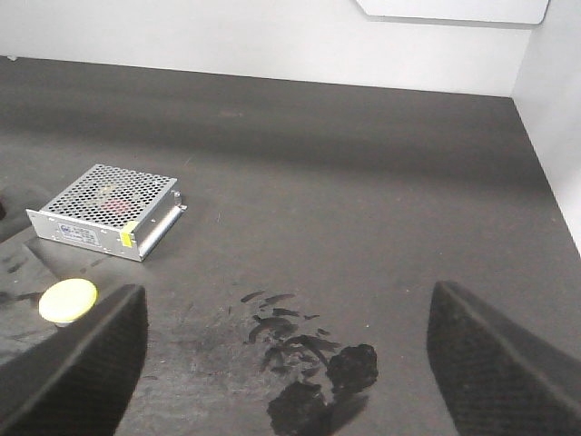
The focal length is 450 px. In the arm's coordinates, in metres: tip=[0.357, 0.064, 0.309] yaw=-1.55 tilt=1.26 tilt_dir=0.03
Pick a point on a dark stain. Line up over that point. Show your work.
Dark stain: at (249, 297)
Going straight down, the gripper lands: below the image
Offset right in the image ≈ -0.036 m
Offset up in the image ≈ 0.200 m
Image right, in the arm's axes = (cos(yaw), sin(yaw)) = (cos(-1.55), sin(-1.55)) = (0.021, -1.000)
Image up, in the arm's axes = (-sin(yaw), cos(yaw)) = (1.000, 0.021)
Move = offset right × image right + offset up × image up = -0.036 × (0.021, -1.000) + 0.200 × (1.000, 0.021) = (0.199, 0.040) m
Target = tip + move = (0.357, 0.064) + (0.199, 0.040) = (0.556, 0.104) m
Length of the move = √(0.199² + 0.040²) = 0.203 m
Lined up already (within 0.02 m)? 0.203 ≥ 0.02, so no
